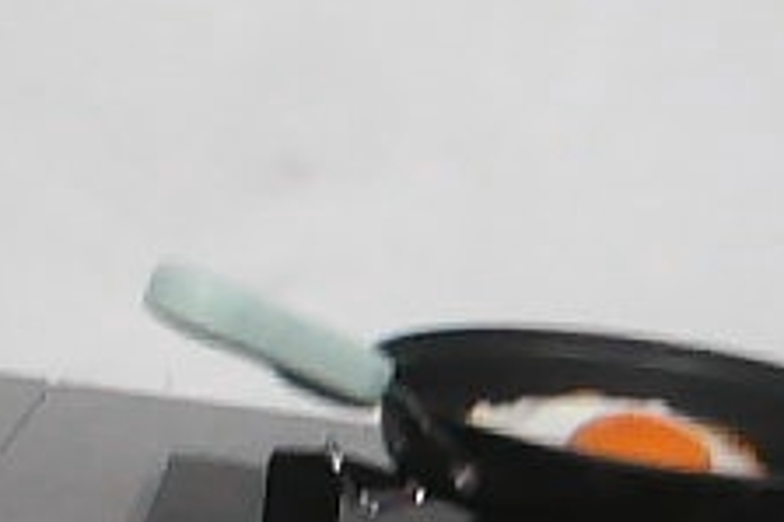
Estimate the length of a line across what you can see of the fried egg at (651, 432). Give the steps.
Real size ≈ 8.8 cm
Edge pixels: (472, 403), (755, 450)
Apparent size = √((755 − 472)² + (450 − 403)²) = 287 px
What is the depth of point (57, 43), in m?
0.709
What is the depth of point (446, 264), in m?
0.745
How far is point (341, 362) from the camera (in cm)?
40.2
